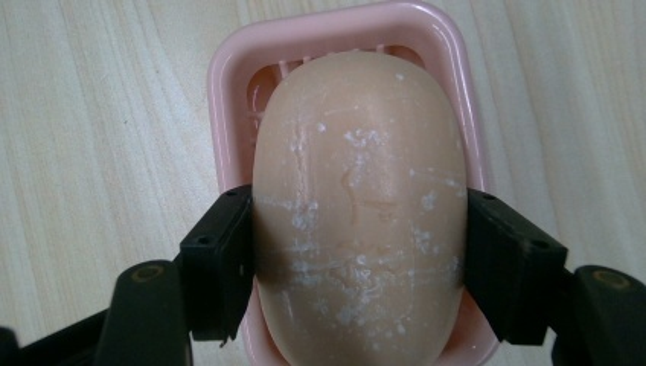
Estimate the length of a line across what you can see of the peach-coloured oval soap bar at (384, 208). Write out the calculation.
Actual span ≈ 5.1 cm
Opposite edges: (255, 208), (465, 208)
Span in the image = 465 - 255 = 210 px
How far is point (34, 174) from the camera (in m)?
0.144
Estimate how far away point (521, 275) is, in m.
0.065
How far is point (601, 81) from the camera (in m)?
0.135
